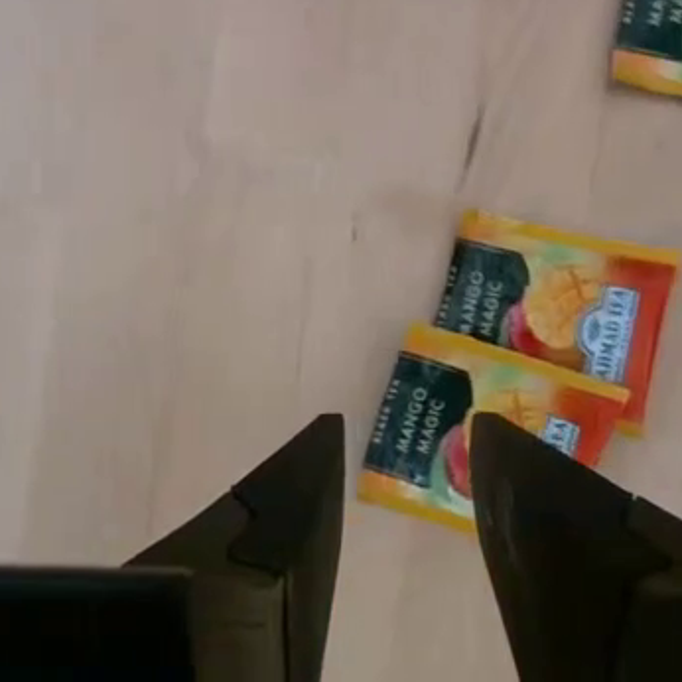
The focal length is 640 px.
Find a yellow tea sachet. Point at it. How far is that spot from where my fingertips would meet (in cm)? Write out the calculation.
Where the fingertips would meet: at (390, 444), depth ≈ 11.0 cm
Yellow tea sachet: at (554, 294), depth ≈ 21.4 cm
Ahead = object depth − fingertip depth = 21.4 − 11.0 = 10.4 cm
Right of the fingertips ≈ 6.5 cm
Down from the fingertips ≈ -3.2 cm
Total distance = √(ahead² + right² + down²) = √(10.4² + 6.5² + (-3.2)²) = 12.7 cm
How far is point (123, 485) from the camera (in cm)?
22.6
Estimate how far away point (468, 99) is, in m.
0.223
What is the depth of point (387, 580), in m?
0.219
